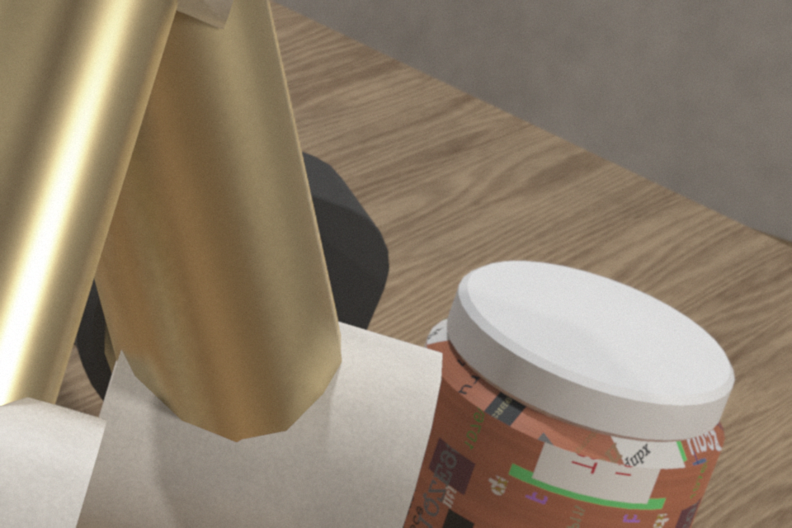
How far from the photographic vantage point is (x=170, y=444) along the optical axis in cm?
54.6

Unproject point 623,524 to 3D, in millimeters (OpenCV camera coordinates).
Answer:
(62, 72, 842)

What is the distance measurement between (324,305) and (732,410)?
24.19 inches

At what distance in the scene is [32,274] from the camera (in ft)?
1.50

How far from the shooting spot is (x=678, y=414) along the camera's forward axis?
2.746 feet

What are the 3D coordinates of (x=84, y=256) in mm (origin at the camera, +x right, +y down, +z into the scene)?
(-47, -1, 466)

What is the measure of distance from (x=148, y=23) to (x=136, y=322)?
0.253 feet

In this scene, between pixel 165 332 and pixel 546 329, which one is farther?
pixel 546 329

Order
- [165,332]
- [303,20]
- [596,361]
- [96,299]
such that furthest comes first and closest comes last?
[303,20], [596,361], [96,299], [165,332]

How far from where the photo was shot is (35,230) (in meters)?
0.46

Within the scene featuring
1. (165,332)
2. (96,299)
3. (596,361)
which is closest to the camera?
(165,332)

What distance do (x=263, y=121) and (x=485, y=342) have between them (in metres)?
0.33

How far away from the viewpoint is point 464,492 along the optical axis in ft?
2.77

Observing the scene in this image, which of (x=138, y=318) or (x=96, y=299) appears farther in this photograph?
(x=96, y=299)

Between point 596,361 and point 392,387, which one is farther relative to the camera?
point 596,361

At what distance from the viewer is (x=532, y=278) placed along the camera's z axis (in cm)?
88.2

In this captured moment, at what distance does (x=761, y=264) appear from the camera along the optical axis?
4.270 ft

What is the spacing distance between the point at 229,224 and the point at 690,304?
727 millimetres

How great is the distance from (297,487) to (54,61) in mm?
116

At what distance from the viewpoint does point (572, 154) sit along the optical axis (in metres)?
1.36

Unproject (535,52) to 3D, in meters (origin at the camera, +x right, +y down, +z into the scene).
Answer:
(0.184, -0.278, 4.025)

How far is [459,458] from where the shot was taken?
844mm

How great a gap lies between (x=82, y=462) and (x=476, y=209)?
81.5cm
